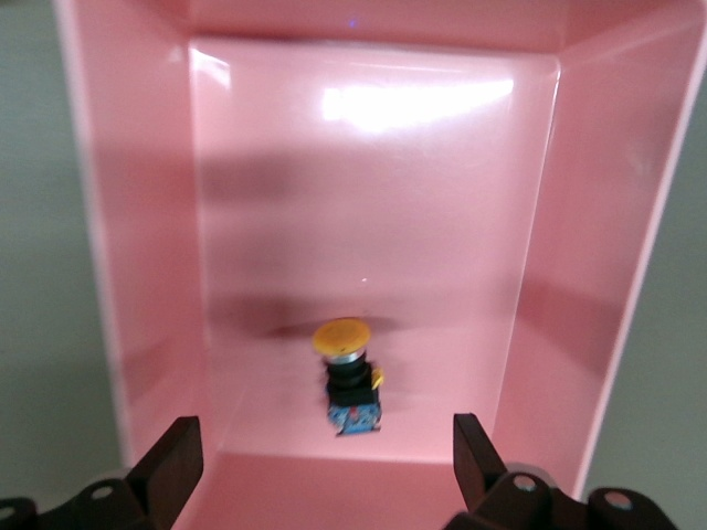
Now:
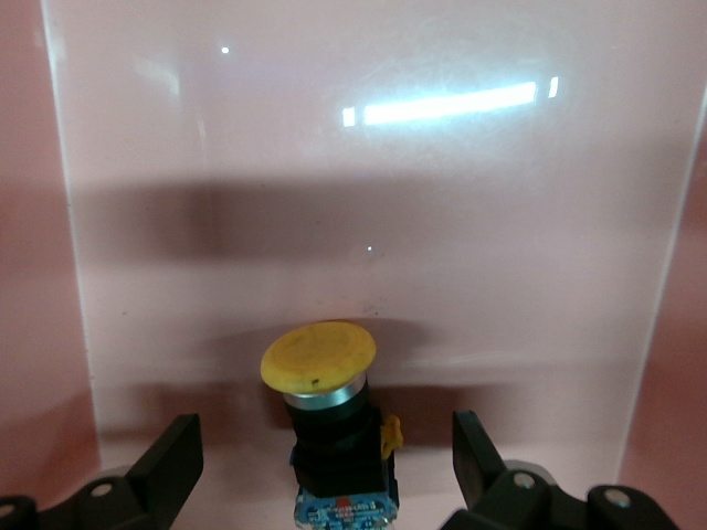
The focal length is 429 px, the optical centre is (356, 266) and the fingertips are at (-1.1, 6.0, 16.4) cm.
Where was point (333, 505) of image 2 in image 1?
[348, 411]
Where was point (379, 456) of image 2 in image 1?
[371, 387]
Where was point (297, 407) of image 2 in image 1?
[331, 363]
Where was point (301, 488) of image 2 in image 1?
[331, 403]
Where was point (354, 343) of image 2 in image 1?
[359, 331]
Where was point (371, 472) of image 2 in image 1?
[367, 393]
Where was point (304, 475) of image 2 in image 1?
[333, 396]
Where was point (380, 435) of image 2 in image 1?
[371, 377]
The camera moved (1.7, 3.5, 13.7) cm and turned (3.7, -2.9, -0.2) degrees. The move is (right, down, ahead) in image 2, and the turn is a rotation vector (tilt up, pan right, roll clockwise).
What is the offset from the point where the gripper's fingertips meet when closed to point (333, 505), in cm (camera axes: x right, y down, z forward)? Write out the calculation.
Match in image 1: (348, 411)
Lens distortion: small
With the camera's turn undone = (348, 411) rotated by (-3.7, 2.9, 0.2) degrees = (369, 443)
Parallax in y = 443 - 505 = -62 px
Pixels from centre = 443 - 266 = 177 px
Depth = (focal length × move down - pixels from centre × move ahead) / parallax = (429 × 3.5 - 177 × 13.7) / (-62) = (1501.5 - 2424.9) / (-62) = -923.4 / (-62) = 14.9 cm
Right of the camera = (x - centre x) × depth / focal length = (333 - 356) × 14.9 / 429 = -0.8 cm
Down from the camera = (y - centre y) × depth / focal length = (505 - 266) × 14.9 / 429 = 8.3 cm
From the fingertips = (right, down, depth) - fingertips = (-0.8, 8.3, 14.9) - (-1.1, 6.0, 16.4) = (0.3, 2.3, -1.5) cm
Would closing now pinch that exact spot? no
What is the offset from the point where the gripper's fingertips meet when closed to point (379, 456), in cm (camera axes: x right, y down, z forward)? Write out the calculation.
Match in image 1: (371, 387)
Lens distortion: small
With the camera's turn undone = (371, 387) rotated by (-3.7, 2.9, 0.2) degrees = (393, 418)
Parallax in y = 418 - 456 = -38 px
Pixels from centre = 418 - 266 = 152 px
Depth = (focal length × move down - pixels from centre × move ahead) / parallax = (429 × 3.5 - 152 × 13.7) / (-38) = (1501.5 - 2082.4) / (-38) = -580.9 / (-38) = 15.3 cm
Right of the camera = (x - centre x) × depth / focal length = (379 - 356) × 15.3 / 429 = 0.8 cm
Down from the camera = (y - centre y) × depth / focal length = (456 - 266) × 15.3 / 429 = 6.8 cm
From the fingertips = (right, down, depth) - fingertips = (0.8, 6.8, 15.3) - (-1.1, 6.0, 16.4) = (1.9, 0.8, -1.1) cm
Would closing now pinch that exact spot? yes
